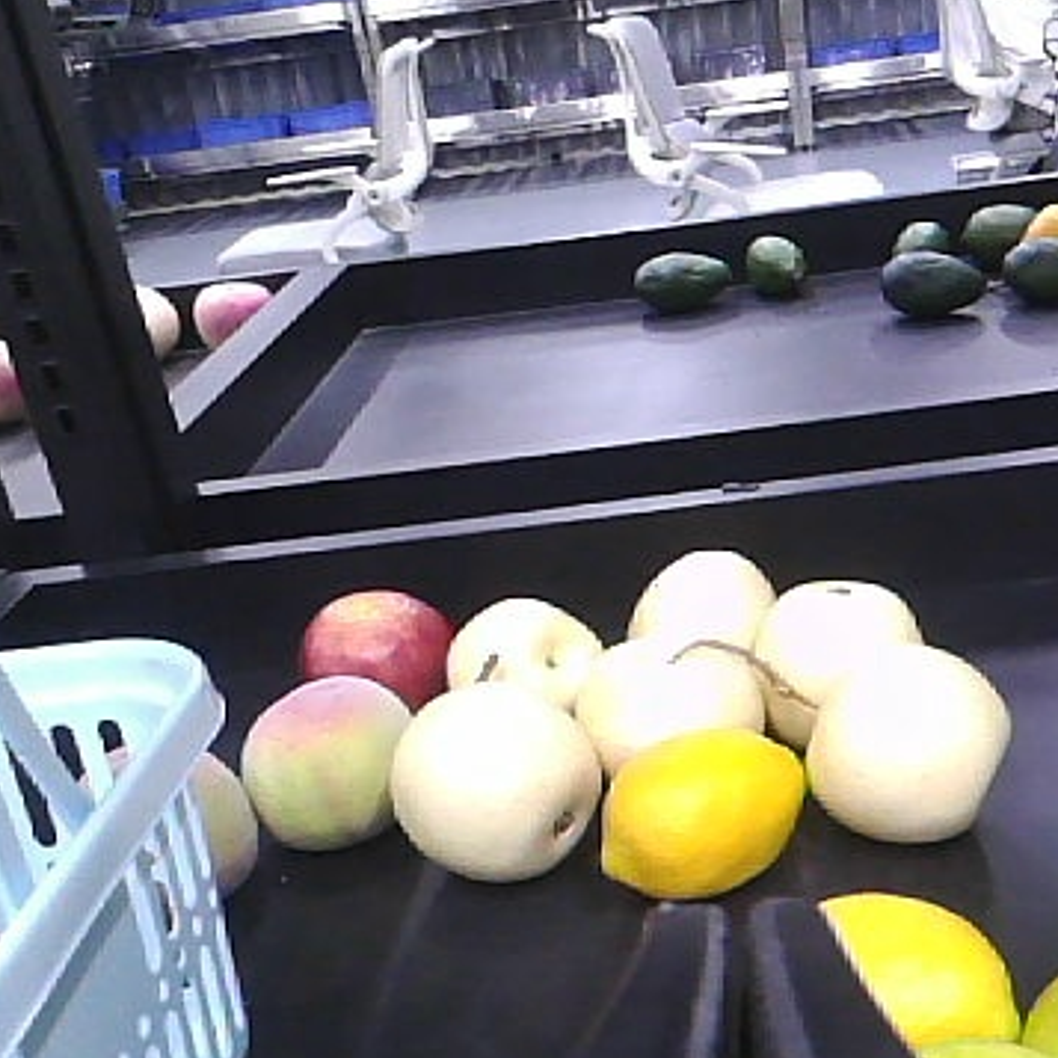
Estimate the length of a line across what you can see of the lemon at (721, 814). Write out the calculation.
Physical span ≈ 7.9 cm
Endpoints: (603, 814), (798, 814)
Span in pixels = 798 - 603 = 195 px
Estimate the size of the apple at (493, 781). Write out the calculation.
Physical span ≈ 8.4 cm
Endpoints: (407, 732), (582, 832)
Span in pixels = sqrt((582 - 407)^2 + (832 - 732)^2) = 202 px
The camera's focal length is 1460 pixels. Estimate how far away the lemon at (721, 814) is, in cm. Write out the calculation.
Depth = focal length * physical span / span in pixels = 1460 * 7.9 / 195 = 59.1 cm
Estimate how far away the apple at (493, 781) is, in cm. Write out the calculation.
Depth = focal length * physical span / span in pixels = 1460 * 8.4 / 202 = 60.7 cm
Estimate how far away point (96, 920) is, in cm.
40.8
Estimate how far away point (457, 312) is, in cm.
159.9
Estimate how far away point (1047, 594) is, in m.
0.82
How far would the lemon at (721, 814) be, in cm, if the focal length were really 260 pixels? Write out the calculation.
Depth = focal length * physical span / span in pixels = 260 * 7.9 / 195 = 10.5 cm
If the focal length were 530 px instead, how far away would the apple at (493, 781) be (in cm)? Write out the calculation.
Depth = focal length * physical span / span in pixels = 530 * 8.4 / 202 = 22.0 cm
